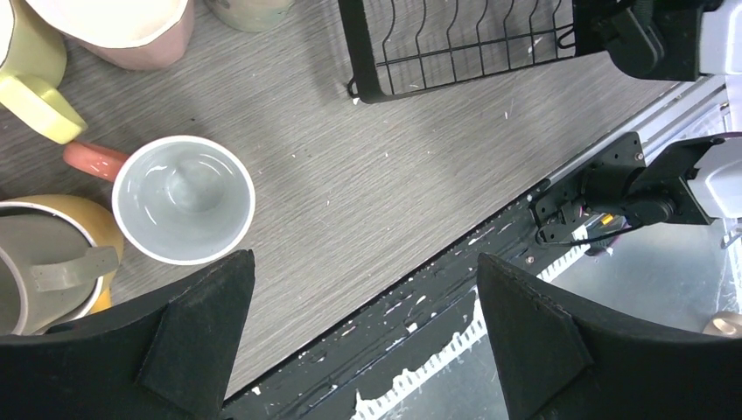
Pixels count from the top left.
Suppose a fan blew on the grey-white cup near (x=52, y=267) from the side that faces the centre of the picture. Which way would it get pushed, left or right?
left

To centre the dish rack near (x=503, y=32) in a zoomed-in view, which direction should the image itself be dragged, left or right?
left

